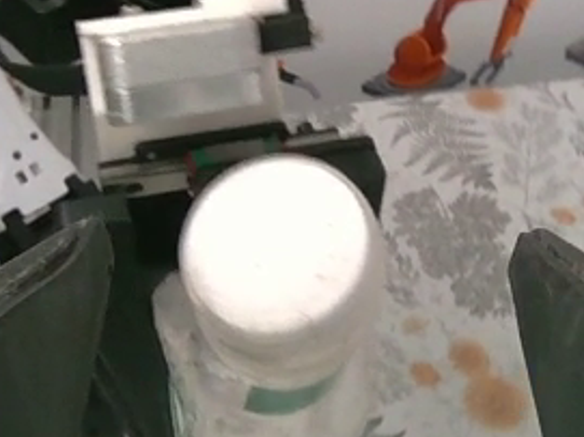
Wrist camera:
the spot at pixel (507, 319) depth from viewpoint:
27.1 inches
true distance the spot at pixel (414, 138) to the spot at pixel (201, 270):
27.6 inches
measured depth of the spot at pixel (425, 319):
27.1 inches
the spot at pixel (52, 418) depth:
4.9 inches
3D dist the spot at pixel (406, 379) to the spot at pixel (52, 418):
21.5 inches
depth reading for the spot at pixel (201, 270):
6.4 inches
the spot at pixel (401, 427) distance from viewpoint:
24.5 inches
